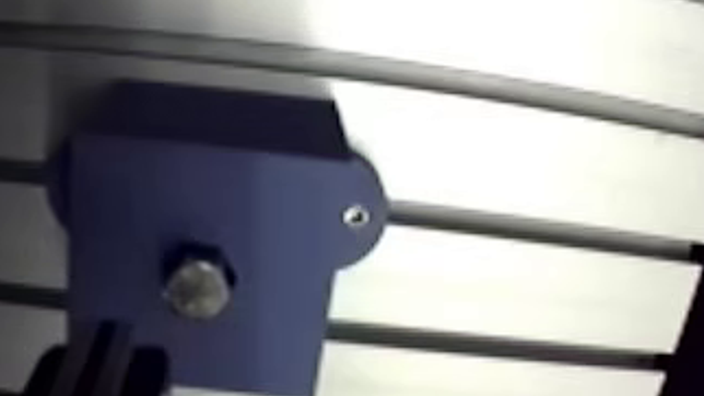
Give your best guess for how wide the small metallic bolt at (200, 287) is. Report lengths in inches. Just the number. 0.7
Range to the small metallic bolt at (200, 287), in inches? Just the number. 8.7
